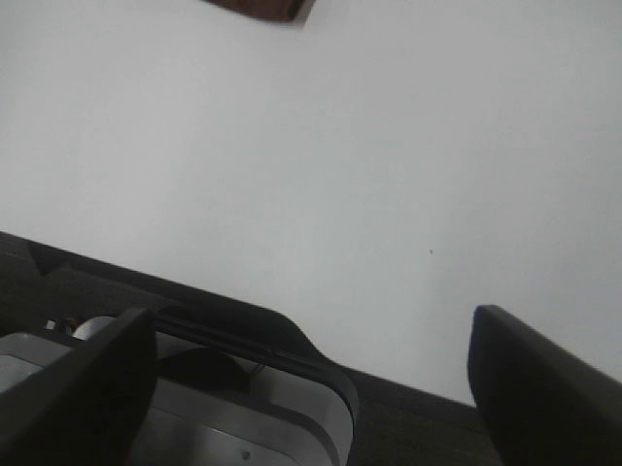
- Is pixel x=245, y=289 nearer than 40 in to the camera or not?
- yes
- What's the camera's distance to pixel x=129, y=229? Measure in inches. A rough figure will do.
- about 16 in
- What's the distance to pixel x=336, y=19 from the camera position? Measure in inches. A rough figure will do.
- about 16 in
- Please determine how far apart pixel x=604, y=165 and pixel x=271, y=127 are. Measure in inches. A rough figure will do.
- about 10 in
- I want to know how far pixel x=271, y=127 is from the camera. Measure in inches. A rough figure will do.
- about 16 in
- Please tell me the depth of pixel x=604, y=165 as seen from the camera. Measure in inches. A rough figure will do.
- about 14 in
